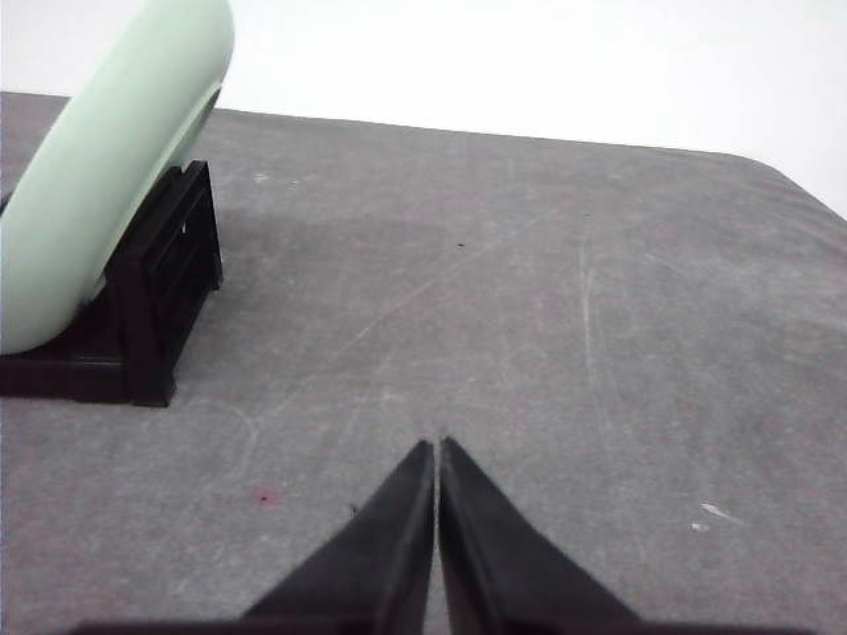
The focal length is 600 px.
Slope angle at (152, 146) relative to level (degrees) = 74
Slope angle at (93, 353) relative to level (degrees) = 31
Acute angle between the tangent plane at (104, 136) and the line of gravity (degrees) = 6
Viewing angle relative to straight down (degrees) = 56
